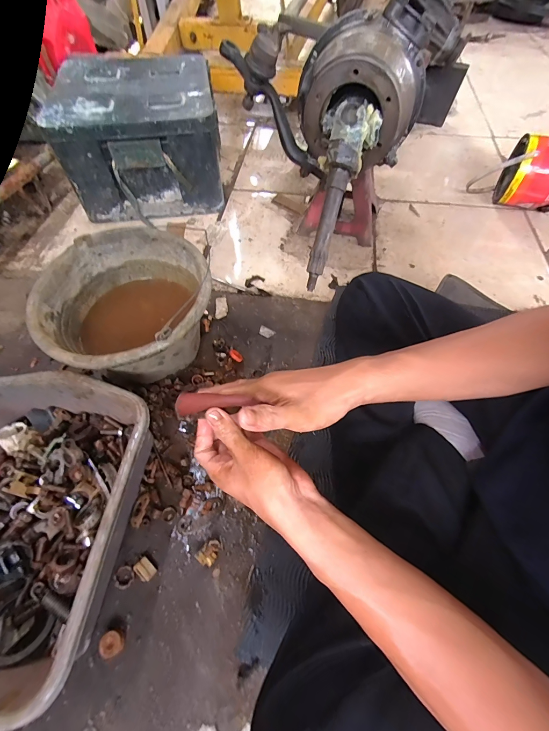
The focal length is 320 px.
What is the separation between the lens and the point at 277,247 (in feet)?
2.567

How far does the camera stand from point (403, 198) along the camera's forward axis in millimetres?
893

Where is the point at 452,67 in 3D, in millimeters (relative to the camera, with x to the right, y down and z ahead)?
(527, -885, 937)

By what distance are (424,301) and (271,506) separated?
1.226ft

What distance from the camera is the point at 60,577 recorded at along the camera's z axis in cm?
38.9

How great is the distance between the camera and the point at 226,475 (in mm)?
299

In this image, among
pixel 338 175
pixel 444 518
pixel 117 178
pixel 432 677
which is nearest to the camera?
pixel 432 677

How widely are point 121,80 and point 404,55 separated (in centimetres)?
69.5

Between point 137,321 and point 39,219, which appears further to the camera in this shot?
point 39,219

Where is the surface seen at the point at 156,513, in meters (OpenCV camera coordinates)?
(-0.168, 0.211, 0.448)

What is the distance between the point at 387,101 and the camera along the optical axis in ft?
1.449

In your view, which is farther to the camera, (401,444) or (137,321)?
(137,321)

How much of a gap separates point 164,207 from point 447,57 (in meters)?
0.917

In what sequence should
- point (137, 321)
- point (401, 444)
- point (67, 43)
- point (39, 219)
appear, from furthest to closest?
point (67, 43)
point (39, 219)
point (137, 321)
point (401, 444)

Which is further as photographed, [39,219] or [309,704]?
[39,219]

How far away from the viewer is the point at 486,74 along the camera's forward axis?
130.0 cm

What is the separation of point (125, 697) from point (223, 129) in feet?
4.692

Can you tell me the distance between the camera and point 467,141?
3.484 feet

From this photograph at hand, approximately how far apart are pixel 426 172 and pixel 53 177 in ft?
3.609

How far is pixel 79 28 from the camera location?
1.002m

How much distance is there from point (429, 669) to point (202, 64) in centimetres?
115.7

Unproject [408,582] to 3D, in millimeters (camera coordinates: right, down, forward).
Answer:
(108, 175, 254)

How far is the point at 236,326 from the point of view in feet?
2.065
